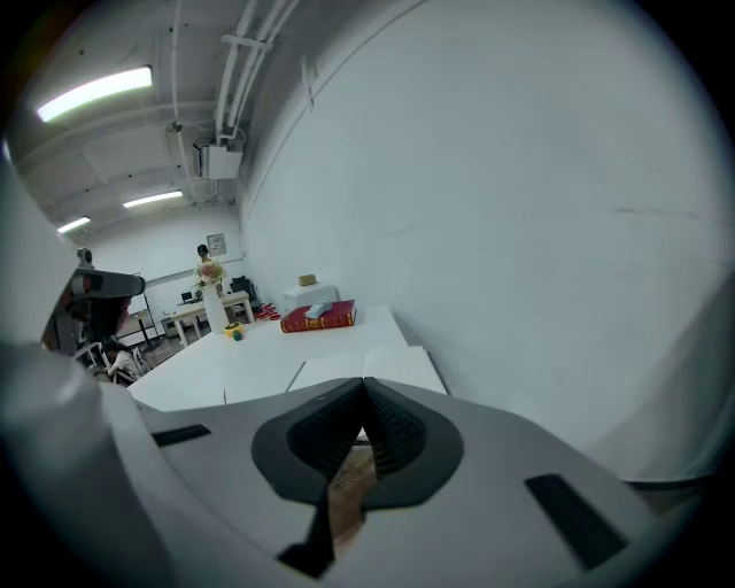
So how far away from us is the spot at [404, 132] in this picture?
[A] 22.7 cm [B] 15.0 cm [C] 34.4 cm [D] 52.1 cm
D
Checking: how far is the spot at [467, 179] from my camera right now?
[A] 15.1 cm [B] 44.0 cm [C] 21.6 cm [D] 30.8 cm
B
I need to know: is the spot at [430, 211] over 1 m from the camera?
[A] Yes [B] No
B
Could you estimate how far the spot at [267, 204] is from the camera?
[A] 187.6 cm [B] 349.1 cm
A
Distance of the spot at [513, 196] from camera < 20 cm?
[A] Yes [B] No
B
